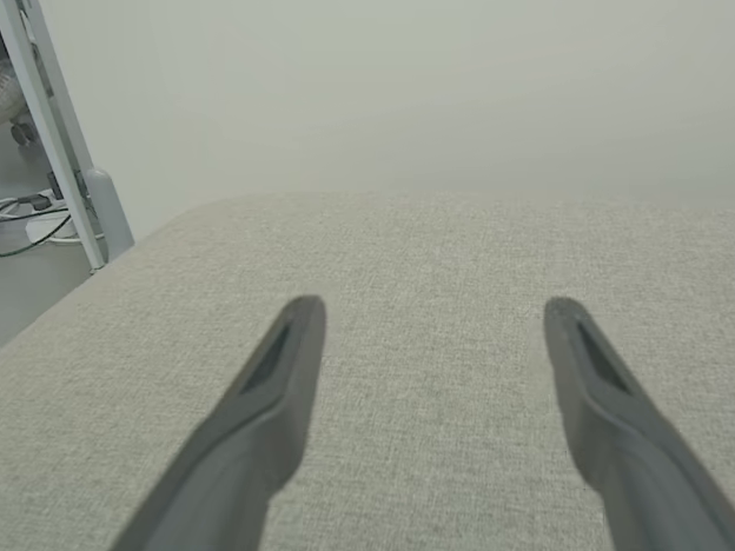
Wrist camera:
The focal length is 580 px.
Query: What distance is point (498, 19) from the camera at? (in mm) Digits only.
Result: 641
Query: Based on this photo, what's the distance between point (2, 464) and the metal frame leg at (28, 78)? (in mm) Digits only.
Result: 879
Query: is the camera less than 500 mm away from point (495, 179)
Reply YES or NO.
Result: NO
